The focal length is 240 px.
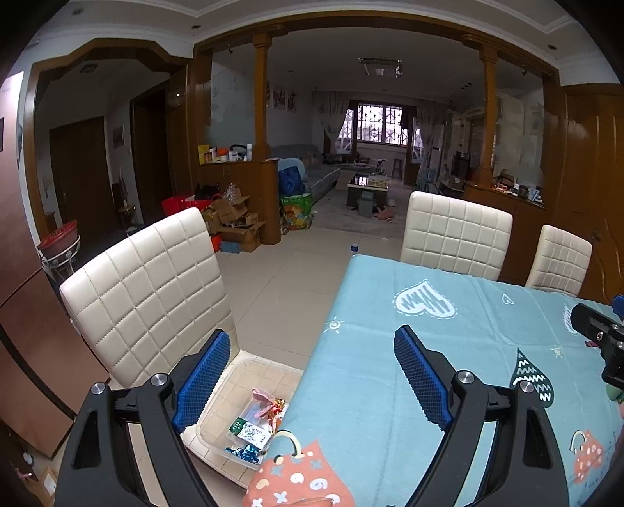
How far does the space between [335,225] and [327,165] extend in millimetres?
2765

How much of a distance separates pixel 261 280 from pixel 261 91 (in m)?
1.738

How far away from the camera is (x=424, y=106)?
167.21 inches

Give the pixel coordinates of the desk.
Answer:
[449, 351]

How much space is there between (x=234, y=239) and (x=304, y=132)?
380.3 centimetres

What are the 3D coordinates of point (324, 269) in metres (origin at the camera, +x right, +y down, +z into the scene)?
(0.102, 0.039, 2.081)

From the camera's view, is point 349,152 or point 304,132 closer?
point 304,132

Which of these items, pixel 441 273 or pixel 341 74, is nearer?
pixel 441 273

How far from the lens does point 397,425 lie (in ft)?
0.939

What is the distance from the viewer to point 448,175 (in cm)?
390.4

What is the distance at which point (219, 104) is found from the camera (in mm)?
2069

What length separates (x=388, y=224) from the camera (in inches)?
121.12

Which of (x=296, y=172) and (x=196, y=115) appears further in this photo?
(x=296, y=172)

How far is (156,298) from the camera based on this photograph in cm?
43.5

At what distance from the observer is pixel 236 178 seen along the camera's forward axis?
2.181 m

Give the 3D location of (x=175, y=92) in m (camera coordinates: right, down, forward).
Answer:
(-1.444, -1.821, 1.725)

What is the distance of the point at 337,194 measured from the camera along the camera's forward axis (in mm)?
4188

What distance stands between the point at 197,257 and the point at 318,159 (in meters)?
5.175
